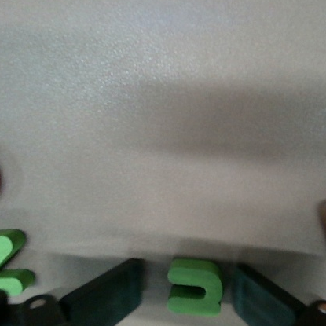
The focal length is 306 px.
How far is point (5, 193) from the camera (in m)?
0.14
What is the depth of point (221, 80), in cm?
12.2
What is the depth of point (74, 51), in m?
0.12
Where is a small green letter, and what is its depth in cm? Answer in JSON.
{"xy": [196, 284], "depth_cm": 13.1}
